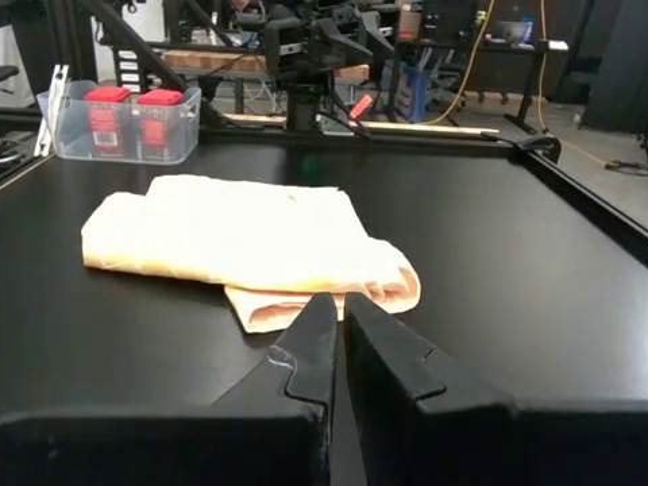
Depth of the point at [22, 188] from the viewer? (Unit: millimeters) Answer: 496 millimeters
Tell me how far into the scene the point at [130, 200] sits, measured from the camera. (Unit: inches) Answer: 16.8 inches
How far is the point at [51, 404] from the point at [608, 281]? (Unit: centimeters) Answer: 46.1 centimeters
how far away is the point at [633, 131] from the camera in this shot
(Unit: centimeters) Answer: 388.3 centimeters
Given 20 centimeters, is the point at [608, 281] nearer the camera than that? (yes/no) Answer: No
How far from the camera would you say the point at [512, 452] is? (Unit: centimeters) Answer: 3.8 centimeters
